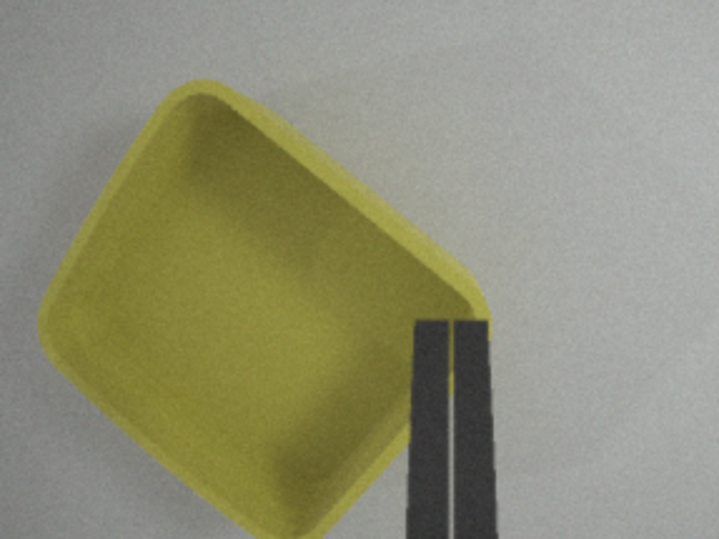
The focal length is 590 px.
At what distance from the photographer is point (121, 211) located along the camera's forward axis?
294 mm

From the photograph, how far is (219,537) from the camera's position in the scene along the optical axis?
1.200 ft

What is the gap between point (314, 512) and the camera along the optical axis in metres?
0.305

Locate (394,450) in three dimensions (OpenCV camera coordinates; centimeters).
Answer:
(1.5, 8.5, 26.8)

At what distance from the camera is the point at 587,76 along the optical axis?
0.302 metres

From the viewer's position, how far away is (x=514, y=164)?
313mm

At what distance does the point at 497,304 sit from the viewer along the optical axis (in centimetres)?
32.3

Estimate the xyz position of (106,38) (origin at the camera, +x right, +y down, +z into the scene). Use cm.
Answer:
(-16.6, -14.7, 33.8)

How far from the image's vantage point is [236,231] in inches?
13.22

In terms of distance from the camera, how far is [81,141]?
1.140ft

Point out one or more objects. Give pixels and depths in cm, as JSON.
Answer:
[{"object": "bin", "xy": [251, 314], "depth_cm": 34.0}]
